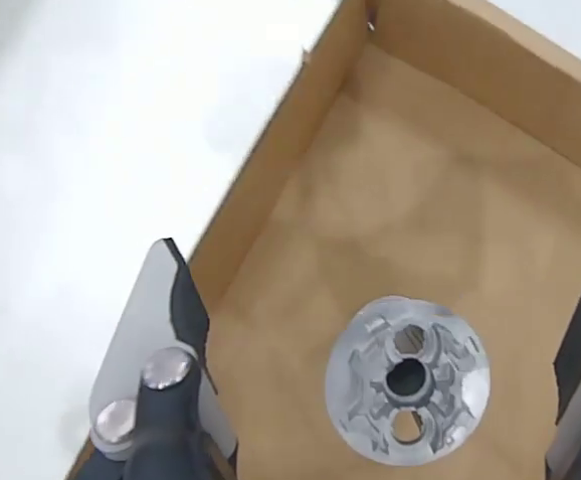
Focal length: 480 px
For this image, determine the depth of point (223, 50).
Roughly 22.5 cm

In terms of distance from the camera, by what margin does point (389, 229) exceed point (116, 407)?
Roughly 12.7 cm

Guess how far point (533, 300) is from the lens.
Roughly 21.3 cm

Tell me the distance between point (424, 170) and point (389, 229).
Roughly 3.2 cm

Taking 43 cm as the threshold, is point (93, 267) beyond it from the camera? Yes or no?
No

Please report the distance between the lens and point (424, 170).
Roughly 21.5 cm

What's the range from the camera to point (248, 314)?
Roughly 23.0 cm

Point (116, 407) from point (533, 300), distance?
Roughly 18.4 cm

